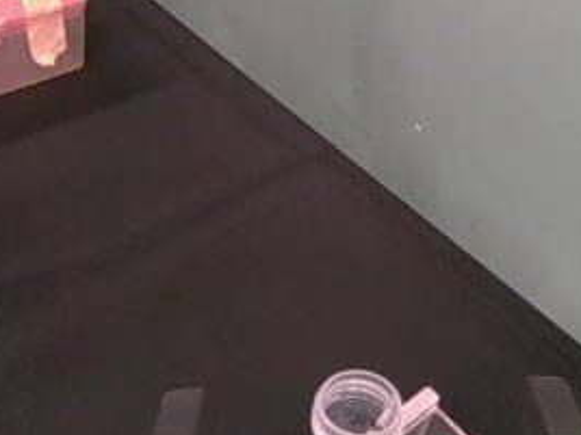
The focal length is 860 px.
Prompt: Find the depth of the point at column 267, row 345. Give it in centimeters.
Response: around 34.0 centimetres

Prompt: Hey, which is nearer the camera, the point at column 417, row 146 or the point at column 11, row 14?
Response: the point at column 11, row 14

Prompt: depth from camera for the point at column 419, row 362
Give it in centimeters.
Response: around 34.2 centimetres

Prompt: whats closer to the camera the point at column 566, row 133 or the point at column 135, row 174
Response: the point at column 135, row 174

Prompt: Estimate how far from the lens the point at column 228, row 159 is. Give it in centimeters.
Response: around 41.3 centimetres

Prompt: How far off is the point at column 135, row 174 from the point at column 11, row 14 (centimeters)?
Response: around 9.4 centimetres

